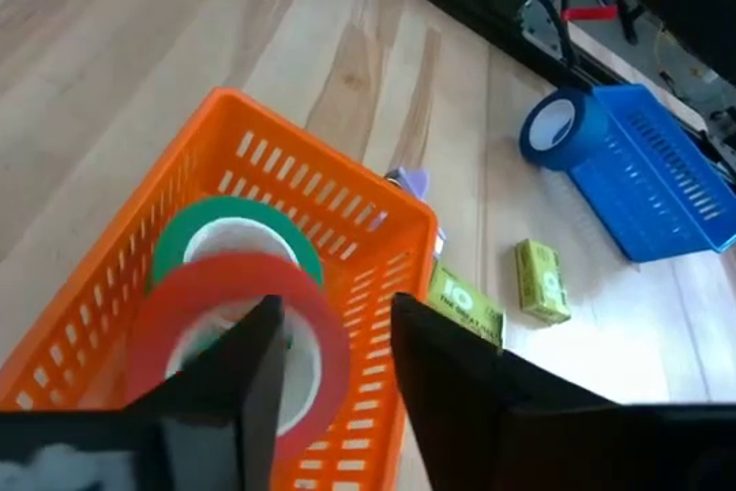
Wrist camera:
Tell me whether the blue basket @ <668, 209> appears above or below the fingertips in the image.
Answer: above
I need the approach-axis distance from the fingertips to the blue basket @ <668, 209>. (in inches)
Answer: 8.7
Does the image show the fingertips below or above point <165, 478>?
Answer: above
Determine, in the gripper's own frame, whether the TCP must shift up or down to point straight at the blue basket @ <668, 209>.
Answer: down
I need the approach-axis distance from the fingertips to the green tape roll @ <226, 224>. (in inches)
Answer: 2.2
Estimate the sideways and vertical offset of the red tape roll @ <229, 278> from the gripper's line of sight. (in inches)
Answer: 1.2 to the left, 0.3 up
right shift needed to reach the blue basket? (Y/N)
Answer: Y
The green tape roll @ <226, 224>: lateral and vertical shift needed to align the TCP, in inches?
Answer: 1.5 to the left, 0.2 up
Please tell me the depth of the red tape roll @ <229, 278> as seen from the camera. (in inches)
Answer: 4.3
